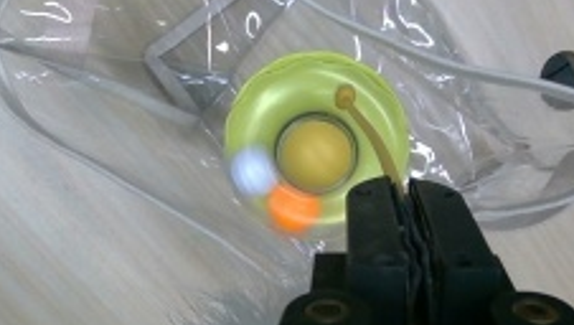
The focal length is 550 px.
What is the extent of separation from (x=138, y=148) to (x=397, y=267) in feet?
1.22

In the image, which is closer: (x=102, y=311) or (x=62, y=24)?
(x=62, y=24)

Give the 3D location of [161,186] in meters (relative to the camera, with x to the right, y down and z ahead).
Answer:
(-0.093, 0.019, 0.431)

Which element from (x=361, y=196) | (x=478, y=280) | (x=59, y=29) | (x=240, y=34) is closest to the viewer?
(x=478, y=280)

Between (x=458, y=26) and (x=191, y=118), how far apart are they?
22.0cm

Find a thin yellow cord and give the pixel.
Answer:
(379, 140)

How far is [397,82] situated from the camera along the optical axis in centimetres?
43.5

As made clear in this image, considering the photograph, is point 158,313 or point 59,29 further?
point 158,313

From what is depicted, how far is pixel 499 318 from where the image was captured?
66 millimetres

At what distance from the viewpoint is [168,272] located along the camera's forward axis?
43.8 centimetres

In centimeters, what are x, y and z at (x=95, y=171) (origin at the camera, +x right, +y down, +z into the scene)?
(-14.0, 0.7, 42.6)

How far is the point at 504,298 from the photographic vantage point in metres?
0.07

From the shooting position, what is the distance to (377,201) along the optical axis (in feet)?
0.35

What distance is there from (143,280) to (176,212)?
0.196 feet

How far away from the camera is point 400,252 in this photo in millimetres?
81

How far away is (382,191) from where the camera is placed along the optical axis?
0.376 ft

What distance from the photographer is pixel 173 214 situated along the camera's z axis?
17.07 inches

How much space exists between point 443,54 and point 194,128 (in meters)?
0.20
